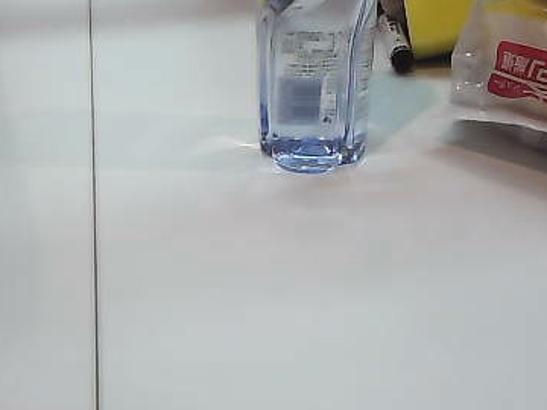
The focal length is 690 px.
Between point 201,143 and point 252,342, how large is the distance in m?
0.163

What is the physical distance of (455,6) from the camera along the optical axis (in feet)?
1.588

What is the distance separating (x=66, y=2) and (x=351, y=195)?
382 millimetres

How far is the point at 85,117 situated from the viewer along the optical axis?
0.440 meters

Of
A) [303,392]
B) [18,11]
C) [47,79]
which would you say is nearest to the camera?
[303,392]

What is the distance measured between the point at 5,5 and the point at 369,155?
399mm

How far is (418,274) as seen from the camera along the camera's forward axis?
31.6 centimetres

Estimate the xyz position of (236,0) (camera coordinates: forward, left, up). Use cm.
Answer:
(61.2, 3.3, 18.1)

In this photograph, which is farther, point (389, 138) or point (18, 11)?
point (18, 11)

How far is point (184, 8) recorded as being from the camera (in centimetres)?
60.0

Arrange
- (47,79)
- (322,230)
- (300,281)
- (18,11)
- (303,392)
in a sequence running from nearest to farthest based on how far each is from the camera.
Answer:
(303,392), (300,281), (322,230), (47,79), (18,11)

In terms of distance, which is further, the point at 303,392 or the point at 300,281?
the point at 300,281

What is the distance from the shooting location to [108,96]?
464 millimetres

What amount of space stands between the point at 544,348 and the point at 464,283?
0.044 m

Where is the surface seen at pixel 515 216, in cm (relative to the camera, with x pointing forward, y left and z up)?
(35.2, -12.0, -0.6)

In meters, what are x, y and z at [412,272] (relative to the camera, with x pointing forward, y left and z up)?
(0.317, -0.063, -0.031)

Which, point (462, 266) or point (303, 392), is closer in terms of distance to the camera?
point (303, 392)

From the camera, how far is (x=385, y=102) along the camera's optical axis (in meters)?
0.454

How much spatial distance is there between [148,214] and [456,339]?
16.3cm

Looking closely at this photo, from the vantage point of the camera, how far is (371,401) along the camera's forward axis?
0.849ft

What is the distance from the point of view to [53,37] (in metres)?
0.552

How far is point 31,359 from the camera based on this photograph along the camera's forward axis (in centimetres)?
27.5

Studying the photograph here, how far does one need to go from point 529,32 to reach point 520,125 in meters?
0.048
